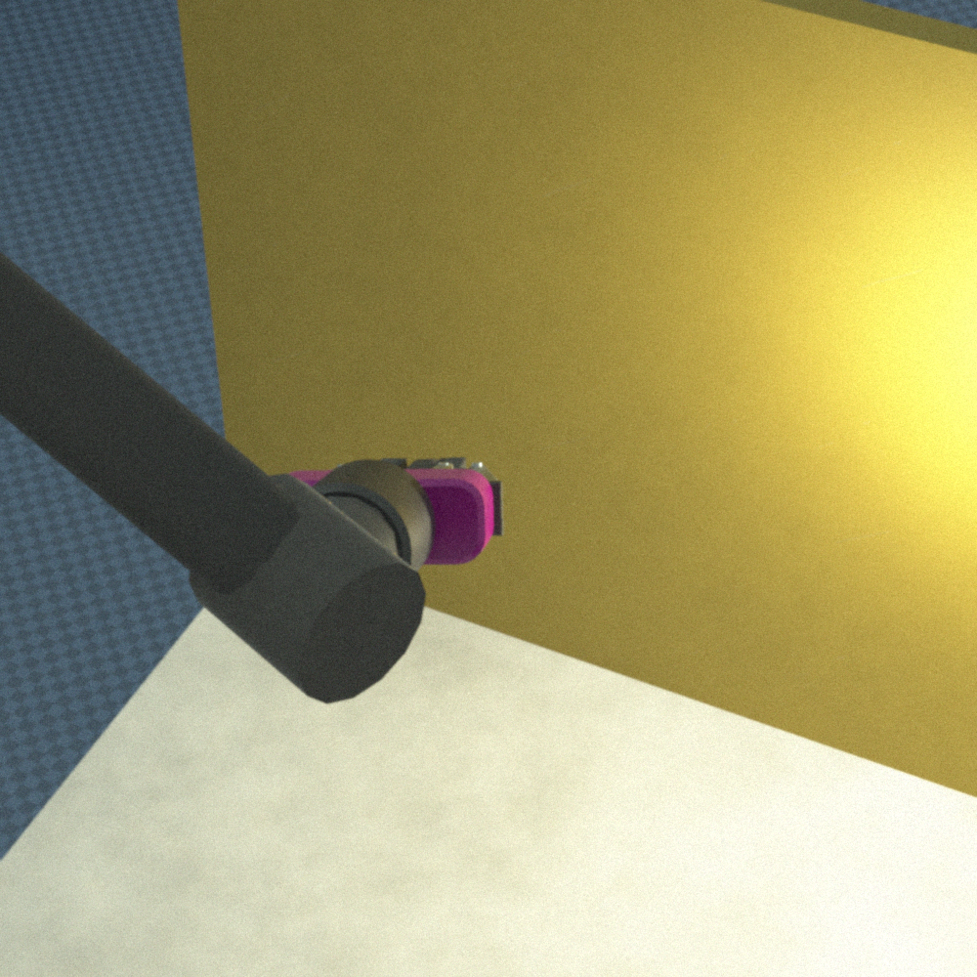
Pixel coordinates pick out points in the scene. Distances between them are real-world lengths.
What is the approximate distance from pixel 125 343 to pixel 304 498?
211.6 centimetres

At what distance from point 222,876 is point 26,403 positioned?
636mm

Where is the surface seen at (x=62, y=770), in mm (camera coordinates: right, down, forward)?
(-410, 271, 2550)

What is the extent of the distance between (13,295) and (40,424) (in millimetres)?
45

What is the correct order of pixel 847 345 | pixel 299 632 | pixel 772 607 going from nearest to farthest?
pixel 299 632
pixel 847 345
pixel 772 607

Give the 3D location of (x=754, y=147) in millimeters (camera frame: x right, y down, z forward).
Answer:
(131, -168, 1309)

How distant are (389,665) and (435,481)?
0.483ft

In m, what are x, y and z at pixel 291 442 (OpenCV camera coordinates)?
(-0.120, -0.028, 1.612)

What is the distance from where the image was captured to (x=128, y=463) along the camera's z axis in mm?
915

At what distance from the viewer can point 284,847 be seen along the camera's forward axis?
1.514m

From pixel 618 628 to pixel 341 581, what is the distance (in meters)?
0.691

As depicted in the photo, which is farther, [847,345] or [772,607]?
[772,607]

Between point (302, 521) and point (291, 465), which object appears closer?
point (302, 521)

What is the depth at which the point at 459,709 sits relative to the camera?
159.0 cm

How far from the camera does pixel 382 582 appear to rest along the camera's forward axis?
91.8 centimetres

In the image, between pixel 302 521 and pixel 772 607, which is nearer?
pixel 302 521

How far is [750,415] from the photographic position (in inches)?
56.07

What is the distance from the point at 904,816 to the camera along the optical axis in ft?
4.999

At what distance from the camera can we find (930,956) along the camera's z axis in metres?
1.451

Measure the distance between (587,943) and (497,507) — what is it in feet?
1.410

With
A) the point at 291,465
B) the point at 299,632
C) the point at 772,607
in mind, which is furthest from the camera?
the point at 291,465

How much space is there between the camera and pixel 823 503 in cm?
144.1

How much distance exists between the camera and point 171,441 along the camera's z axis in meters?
0.917
